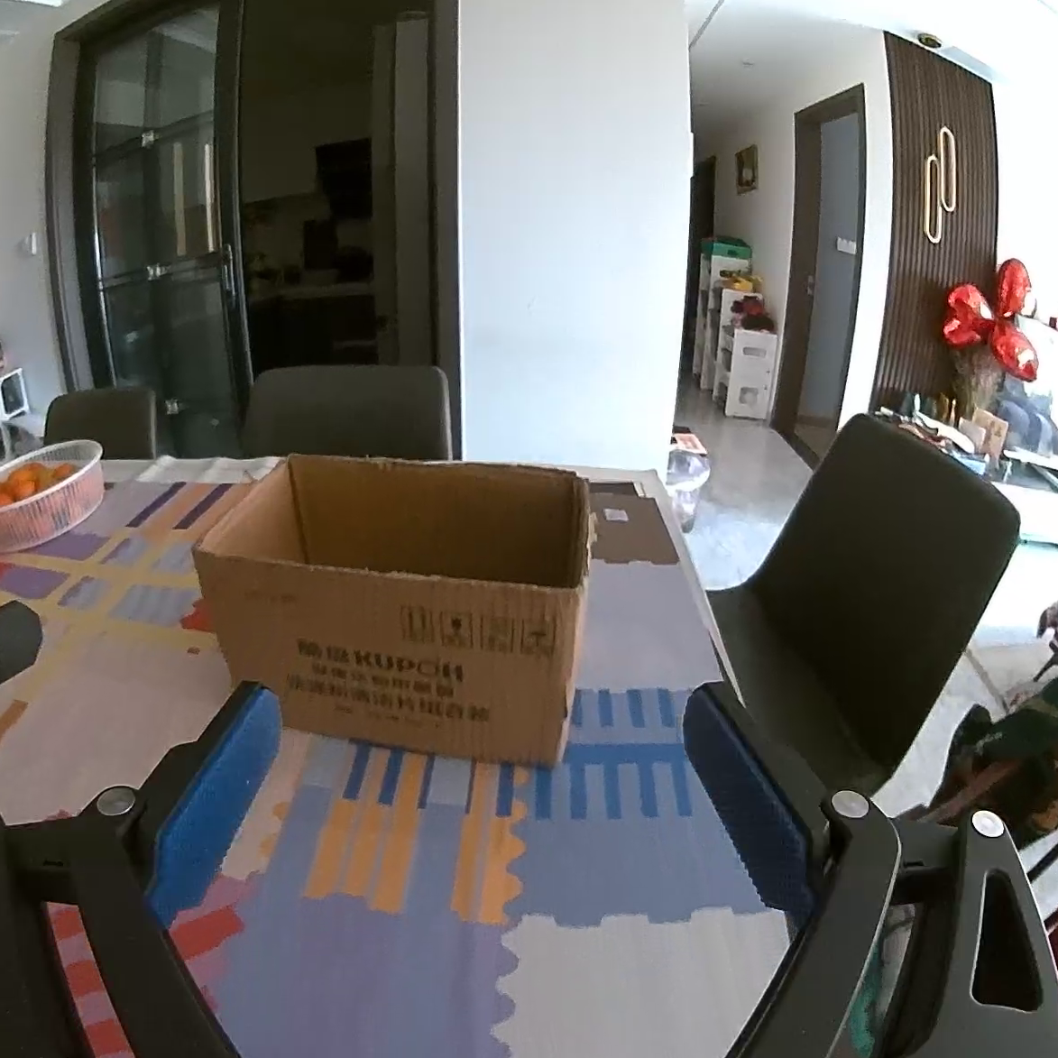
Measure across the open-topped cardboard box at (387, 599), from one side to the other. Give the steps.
Physical span ≈ 20.7 cm
Opposite edges: (375, 745), (399, 460)
Span in the image = √((399 − 375)² + (745 − 460)²) = 286 px
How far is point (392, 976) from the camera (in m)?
0.218
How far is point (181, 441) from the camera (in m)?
1.888
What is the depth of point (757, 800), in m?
0.078
